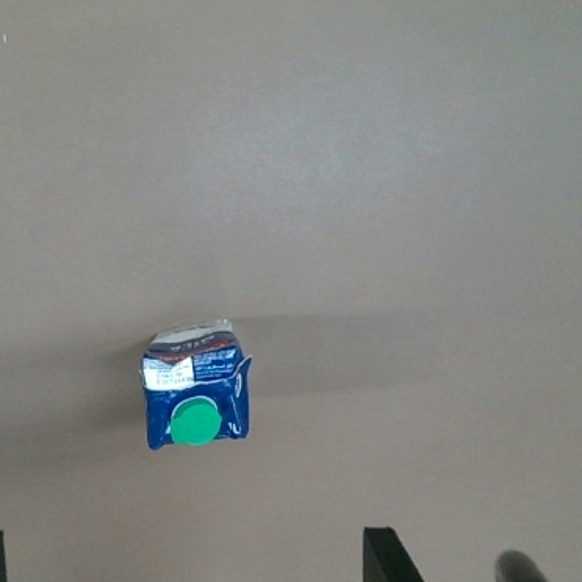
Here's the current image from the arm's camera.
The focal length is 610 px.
Query: Let me know the depth of the dark-blue milk carton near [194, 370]. Tell me briefly.
Result: The depth of the dark-blue milk carton is 404 mm.
Query: Along the approach axis, how far is the green cap ahead of the jaws? Use a full sentence.
Result: Projected onto the approach axis, the distance from the fingertips to the green cap comes to 238 mm.
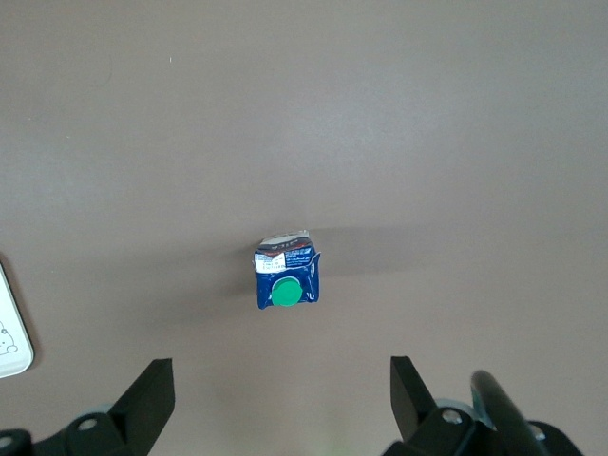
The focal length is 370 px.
Query: Let me know the depth of the dark-blue milk carton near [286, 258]. Tell me briefly.
Result: The depth of the dark-blue milk carton is 404 mm.
Query: Along the approach axis, how far is the green cap ahead of the jaws? Use a full sentence.
Result: Projected onto the approach axis, the distance from the fingertips to the green cap comes to 240 mm.
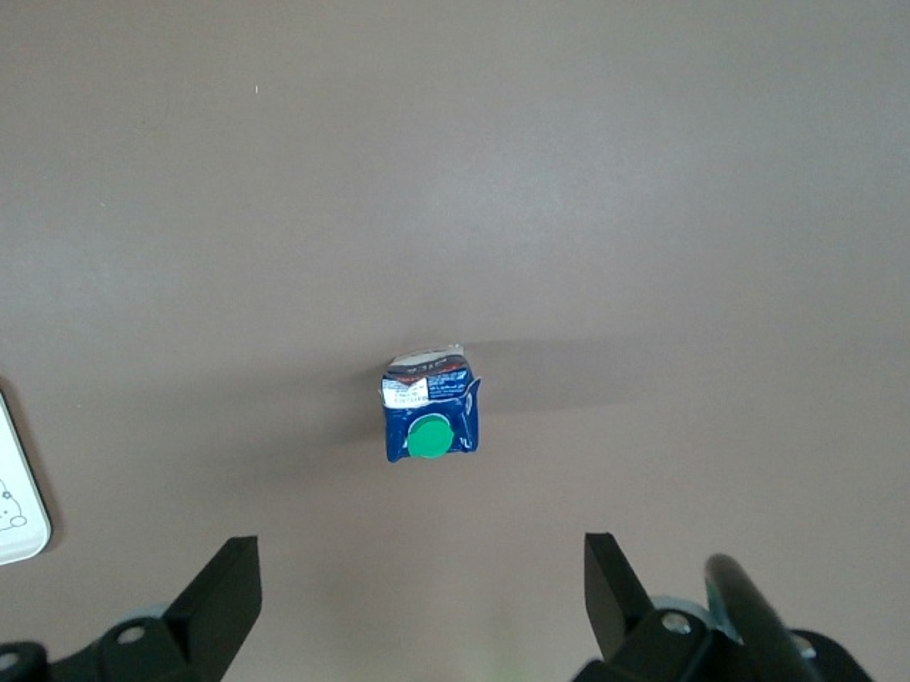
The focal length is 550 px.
Query: Let me know the depth of the green cap. Tell me briefly.
Result: The depth of the green cap is 405 mm.
